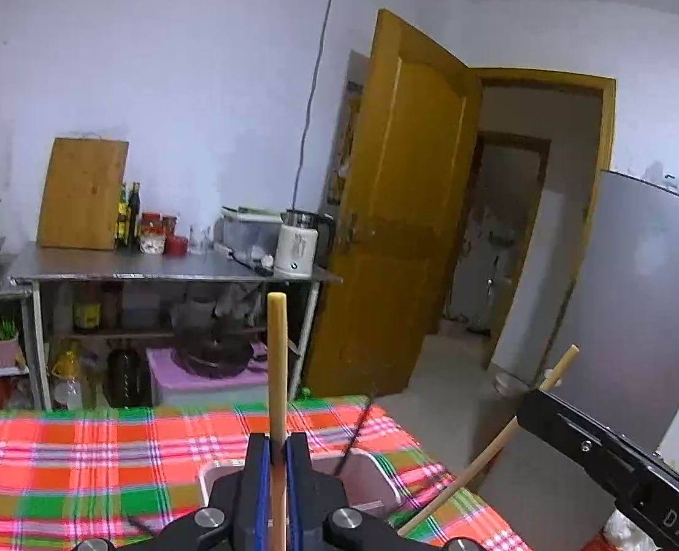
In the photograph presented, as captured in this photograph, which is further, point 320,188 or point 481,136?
point 481,136

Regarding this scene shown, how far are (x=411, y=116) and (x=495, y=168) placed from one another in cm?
219.7

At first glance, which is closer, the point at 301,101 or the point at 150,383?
the point at 150,383

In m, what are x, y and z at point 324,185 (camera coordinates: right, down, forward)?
(-0.068, -0.463, 1.898)

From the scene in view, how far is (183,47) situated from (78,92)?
1.549ft

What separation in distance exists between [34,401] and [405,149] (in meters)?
1.806

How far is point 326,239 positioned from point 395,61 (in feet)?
2.952

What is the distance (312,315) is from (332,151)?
33.55 inches

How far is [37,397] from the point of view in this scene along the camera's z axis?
892 millimetres

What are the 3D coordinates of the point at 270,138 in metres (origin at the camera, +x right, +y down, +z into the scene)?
(-0.296, -0.643, 1.651)

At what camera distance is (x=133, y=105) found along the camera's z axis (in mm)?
1251

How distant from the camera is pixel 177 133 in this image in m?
1.397

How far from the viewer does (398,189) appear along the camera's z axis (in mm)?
1713

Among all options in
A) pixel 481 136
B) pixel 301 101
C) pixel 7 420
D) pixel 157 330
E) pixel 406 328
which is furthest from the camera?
pixel 481 136

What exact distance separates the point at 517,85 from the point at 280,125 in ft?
4.387

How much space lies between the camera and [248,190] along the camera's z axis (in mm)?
1658

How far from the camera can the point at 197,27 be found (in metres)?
1.297

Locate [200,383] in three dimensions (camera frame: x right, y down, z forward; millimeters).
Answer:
(-500, 383, 1252)

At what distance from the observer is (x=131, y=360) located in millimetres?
1393

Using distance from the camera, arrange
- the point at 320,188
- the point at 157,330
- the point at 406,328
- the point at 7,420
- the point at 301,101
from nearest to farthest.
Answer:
the point at 7,420
the point at 157,330
the point at 301,101
the point at 320,188
the point at 406,328

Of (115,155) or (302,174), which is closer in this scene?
(115,155)

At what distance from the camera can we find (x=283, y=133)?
1679 millimetres

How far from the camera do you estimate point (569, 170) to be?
2457mm
